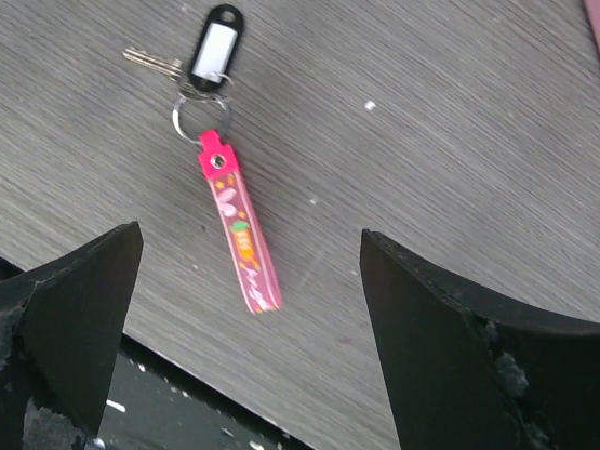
With sorted(objs, key=lambda o: -o.x), would the key at (161,65) appear before or after a detection at the image's centre column?
After
Right or left: which direction should I push the key at (161,65) to close its gap with the photo's centre line?
Right
